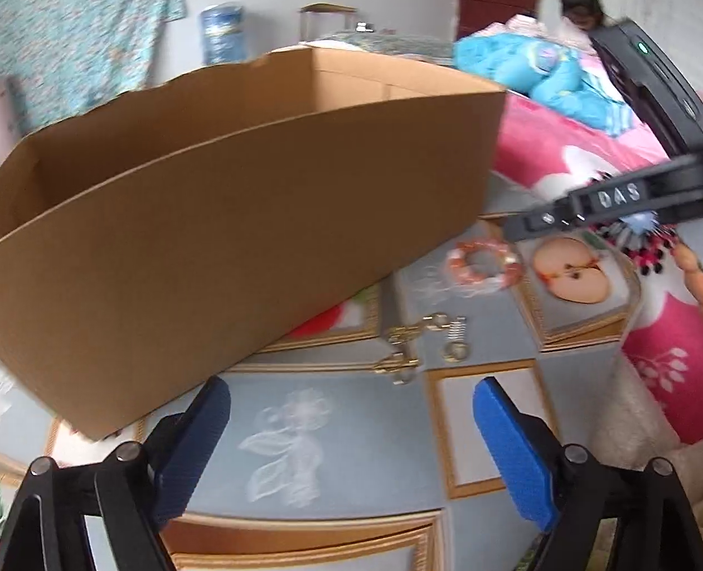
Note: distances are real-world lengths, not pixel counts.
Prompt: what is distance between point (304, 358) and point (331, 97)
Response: ~27.5 centimetres

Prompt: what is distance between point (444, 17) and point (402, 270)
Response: ~313.5 centimetres

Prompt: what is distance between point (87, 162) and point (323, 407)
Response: ~27.4 centimetres

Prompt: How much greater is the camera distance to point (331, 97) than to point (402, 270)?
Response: ~9.7 centimetres

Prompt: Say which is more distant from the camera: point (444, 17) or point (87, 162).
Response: point (444, 17)

